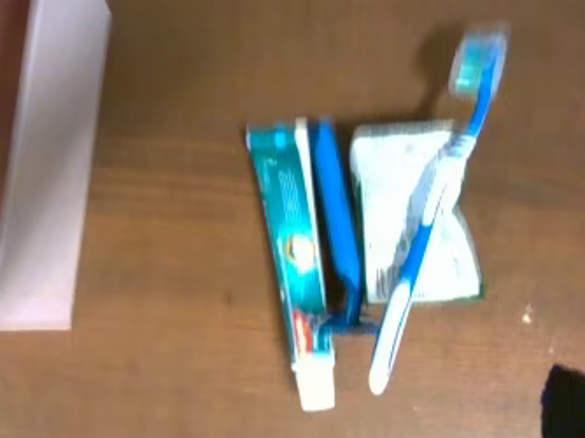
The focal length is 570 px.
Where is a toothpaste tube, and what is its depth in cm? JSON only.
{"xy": [275, 142], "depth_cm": 31.1}
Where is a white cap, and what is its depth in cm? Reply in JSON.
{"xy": [314, 363], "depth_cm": 27.3}
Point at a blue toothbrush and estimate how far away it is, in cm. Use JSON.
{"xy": [479, 63], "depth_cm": 28.7}
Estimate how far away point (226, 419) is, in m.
0.290
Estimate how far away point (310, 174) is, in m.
0.303
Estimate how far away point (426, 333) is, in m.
0.291
